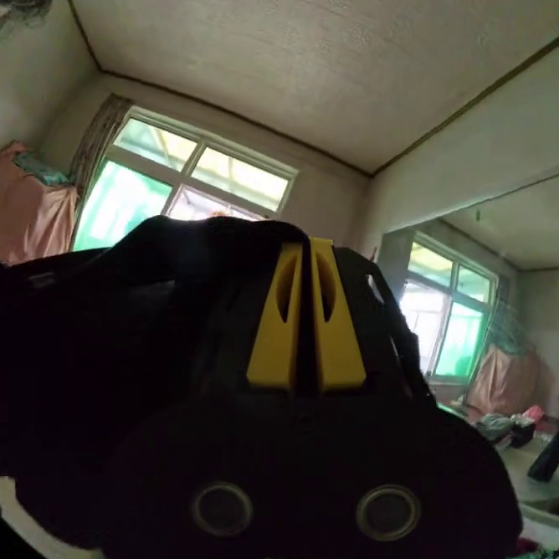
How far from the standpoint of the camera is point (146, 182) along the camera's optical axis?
2.067m

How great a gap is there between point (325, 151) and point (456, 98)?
1.327m

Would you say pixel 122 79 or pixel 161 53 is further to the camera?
pixel 122 79

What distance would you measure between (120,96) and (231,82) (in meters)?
1.444

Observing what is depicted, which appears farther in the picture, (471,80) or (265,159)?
(265,159)

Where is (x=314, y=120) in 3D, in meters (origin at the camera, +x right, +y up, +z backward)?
(0.267, 1.296, -1.635)

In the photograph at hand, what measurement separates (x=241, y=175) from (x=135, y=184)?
111.7 cm

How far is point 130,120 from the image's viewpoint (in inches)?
75.50

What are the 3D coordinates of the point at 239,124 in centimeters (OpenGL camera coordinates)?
(-42.0, 146.6, -193.3)

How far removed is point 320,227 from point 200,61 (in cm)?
182.2

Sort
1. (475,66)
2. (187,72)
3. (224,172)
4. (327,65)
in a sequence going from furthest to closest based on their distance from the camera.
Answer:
(224,172) → (187,72) → (327,65) → (475,66)

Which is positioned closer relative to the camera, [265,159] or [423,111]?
[423,111]

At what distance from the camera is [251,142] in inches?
77.49

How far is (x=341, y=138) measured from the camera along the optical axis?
1728 millimetres

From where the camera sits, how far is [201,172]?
213.2 centimetres

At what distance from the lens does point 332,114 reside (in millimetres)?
1480

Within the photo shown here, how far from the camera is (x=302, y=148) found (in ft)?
6.669

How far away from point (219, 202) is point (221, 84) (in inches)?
43.45

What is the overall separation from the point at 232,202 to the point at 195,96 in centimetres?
116.8

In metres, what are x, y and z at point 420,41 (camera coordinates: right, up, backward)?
(0.698, 1.181, -0.636)

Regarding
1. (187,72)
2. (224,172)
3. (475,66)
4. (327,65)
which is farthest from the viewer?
(224,172)

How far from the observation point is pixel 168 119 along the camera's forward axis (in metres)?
1.871

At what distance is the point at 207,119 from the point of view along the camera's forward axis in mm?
1891
